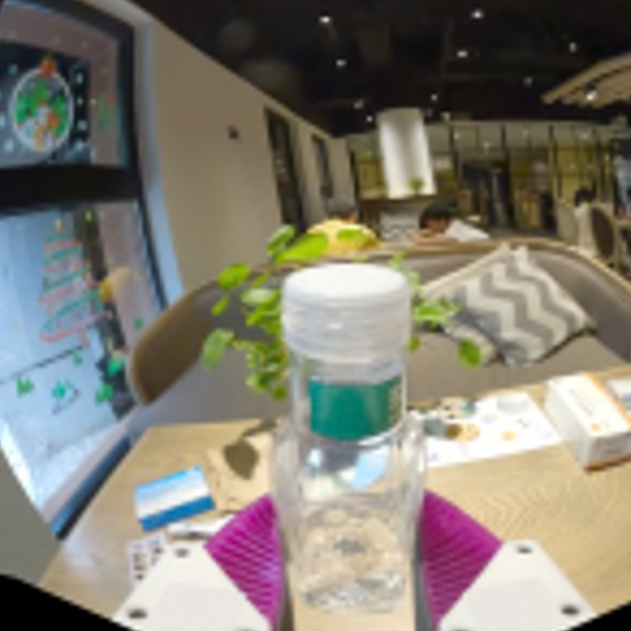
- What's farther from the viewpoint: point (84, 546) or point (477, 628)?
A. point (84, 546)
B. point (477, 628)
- A. point (84, 546)
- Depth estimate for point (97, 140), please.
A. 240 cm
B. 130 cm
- B. 130 cm
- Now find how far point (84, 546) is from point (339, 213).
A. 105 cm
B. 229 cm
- B. 229 cm
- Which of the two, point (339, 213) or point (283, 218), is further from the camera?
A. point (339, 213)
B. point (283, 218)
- B. point (283, 218)
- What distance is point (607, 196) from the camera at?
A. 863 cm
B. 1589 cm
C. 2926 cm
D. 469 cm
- D. 469 cm
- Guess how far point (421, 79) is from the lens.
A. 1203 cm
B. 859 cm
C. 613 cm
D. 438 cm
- D. 438 cm
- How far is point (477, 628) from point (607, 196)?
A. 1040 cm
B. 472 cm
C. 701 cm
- C. 701 cm
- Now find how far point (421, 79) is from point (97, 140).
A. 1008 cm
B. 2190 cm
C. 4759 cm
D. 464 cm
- D. 464 cm
